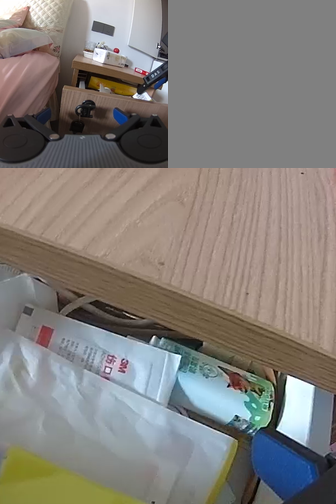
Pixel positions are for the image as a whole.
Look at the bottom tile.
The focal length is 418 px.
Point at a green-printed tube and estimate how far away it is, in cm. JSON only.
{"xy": [225, 389], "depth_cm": 25.5}
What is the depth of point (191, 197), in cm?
18.9
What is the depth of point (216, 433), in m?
0.235
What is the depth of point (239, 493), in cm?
25.2
